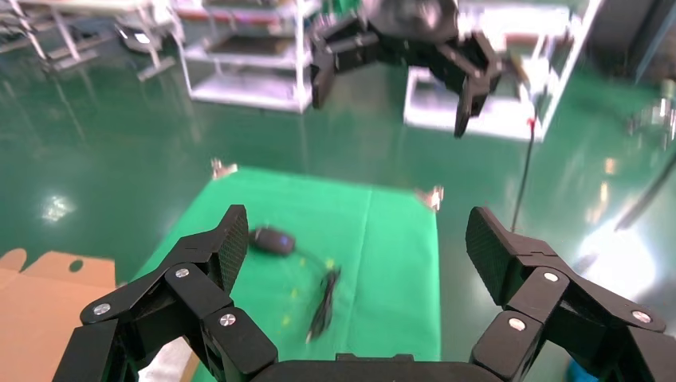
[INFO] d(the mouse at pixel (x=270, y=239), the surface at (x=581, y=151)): 2.10 meters
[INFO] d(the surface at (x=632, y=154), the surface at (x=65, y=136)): 3.43 meters
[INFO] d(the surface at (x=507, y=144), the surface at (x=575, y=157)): 0.37 meters
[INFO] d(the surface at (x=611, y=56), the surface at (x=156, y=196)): 3.56 meters
